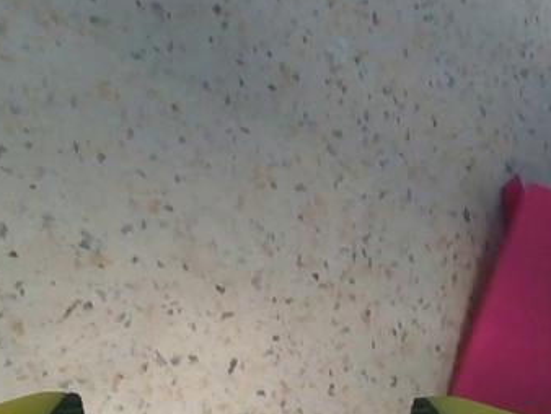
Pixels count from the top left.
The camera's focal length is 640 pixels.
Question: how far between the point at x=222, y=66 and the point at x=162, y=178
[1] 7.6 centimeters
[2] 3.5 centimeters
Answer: [2]

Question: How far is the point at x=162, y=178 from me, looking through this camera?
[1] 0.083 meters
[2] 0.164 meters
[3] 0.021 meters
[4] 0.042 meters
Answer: [2]

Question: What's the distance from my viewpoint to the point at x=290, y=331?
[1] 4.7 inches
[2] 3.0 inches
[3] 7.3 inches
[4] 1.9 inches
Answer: [3]

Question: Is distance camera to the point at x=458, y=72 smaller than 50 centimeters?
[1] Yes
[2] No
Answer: [1]

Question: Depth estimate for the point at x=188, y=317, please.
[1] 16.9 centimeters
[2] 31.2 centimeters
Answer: [1]

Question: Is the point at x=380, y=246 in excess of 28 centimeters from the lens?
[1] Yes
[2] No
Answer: [2]

